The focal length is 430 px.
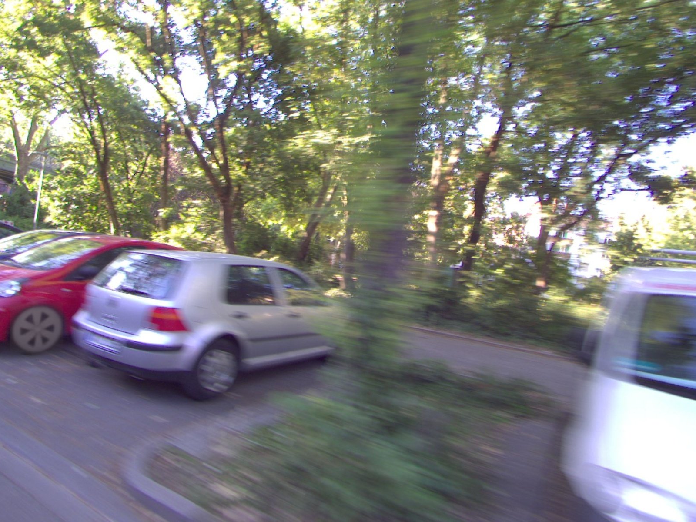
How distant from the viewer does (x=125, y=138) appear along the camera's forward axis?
23.7m

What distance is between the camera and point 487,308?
10055mm

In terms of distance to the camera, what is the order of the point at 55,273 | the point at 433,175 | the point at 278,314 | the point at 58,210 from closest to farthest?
the point at 433,175
the point at 278,314
the point at 55,273
the point at 58,210

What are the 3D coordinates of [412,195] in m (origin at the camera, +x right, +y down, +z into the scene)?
(0.41, -0.40, 2.79)

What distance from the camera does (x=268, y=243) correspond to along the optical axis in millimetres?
21717

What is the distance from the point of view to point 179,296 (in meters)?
3.97

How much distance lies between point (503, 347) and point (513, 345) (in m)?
0.32

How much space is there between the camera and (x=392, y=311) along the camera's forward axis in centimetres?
274

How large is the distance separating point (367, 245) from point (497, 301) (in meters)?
8.24

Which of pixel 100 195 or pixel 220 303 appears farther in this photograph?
pixel 100 195

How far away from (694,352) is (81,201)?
25.7m

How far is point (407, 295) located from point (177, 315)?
2.52m

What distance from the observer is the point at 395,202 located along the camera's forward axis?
9.04ft

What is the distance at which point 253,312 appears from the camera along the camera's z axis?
15.2 ft

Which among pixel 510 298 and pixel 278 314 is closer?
pixel 278 314

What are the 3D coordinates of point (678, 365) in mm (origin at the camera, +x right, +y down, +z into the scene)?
(2527, 772, 3305)

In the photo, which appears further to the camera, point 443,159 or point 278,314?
point 278,314

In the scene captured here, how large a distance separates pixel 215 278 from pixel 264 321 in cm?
75

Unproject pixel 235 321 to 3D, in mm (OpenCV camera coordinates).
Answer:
(-1163, 601, 4418)

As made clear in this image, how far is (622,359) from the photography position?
243 cm

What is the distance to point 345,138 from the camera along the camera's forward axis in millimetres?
2644

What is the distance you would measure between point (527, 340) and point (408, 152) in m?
8.24

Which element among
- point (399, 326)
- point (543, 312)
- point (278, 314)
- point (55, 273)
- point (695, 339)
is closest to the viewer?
point (399, 326)
